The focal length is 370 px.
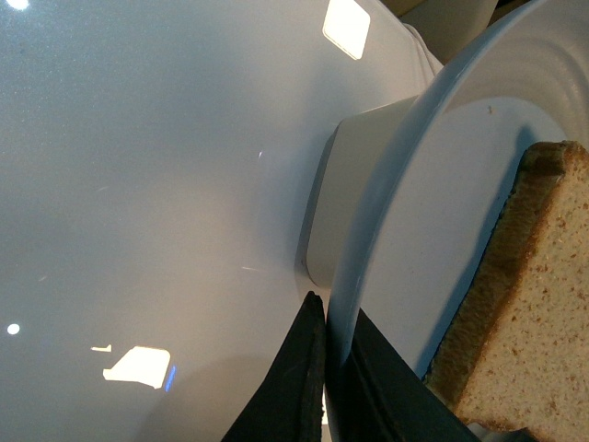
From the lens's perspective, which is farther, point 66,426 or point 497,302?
point 66,426

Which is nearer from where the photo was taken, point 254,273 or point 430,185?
point 430,185

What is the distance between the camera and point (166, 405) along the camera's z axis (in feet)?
1.258

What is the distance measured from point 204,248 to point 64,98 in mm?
197

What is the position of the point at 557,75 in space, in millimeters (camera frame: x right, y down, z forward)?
(99, -57, 137)

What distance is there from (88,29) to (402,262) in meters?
0.381

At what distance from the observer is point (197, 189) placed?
41.0 cm

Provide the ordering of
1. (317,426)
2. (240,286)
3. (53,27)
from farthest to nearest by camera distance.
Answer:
(240,286) → (53,27) → (317,426)

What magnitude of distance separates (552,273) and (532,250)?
1.5cm

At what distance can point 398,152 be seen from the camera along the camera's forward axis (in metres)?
0.081

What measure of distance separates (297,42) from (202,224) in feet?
0.927

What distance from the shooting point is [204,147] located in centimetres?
41.6

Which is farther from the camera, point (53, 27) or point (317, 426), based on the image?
point (53, 27)

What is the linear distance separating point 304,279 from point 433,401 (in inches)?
16.93

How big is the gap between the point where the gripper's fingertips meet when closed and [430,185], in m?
0.053

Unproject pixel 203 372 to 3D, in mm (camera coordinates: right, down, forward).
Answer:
(-101, 164, 409)

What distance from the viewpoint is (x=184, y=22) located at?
0.404 meters

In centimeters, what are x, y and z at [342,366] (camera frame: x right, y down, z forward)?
(1.1, 3.1, 8.0)

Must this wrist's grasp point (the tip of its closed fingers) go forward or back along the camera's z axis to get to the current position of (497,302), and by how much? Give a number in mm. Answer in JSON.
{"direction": "forward", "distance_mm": 33}

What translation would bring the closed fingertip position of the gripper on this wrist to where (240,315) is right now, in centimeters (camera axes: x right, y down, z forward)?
(-7.3, 8.5, 33.6)

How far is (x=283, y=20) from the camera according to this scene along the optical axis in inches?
19.08

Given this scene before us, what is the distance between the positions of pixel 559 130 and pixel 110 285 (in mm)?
367

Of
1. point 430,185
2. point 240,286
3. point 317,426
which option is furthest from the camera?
point 240,286

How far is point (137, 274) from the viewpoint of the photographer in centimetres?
37.0

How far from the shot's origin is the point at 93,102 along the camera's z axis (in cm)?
34.9

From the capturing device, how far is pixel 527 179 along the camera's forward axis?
14.6cm

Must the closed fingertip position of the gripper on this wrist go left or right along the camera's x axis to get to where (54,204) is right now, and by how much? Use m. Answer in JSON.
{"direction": "left", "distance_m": 0.225}
